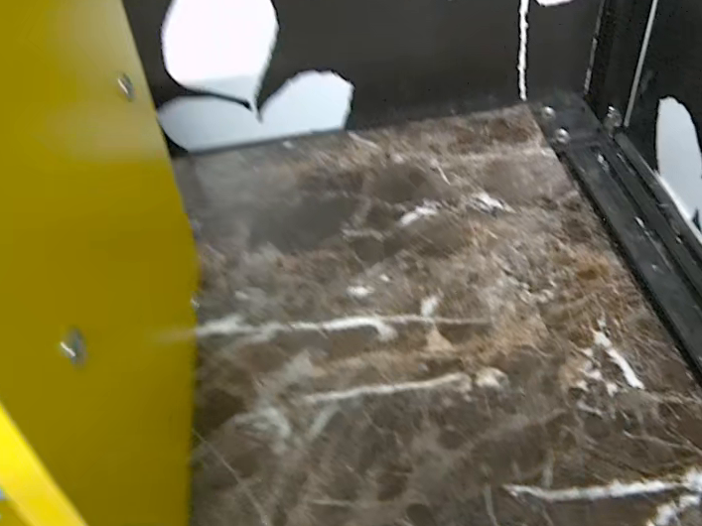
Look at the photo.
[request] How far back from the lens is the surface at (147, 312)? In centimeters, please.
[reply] 30.0cm
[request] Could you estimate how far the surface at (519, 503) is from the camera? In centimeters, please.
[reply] 31.6cm
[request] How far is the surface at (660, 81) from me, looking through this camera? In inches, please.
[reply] 19.1in
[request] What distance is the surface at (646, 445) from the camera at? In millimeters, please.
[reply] 325mm
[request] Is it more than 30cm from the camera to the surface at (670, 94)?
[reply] yep
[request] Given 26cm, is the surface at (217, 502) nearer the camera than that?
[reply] nope
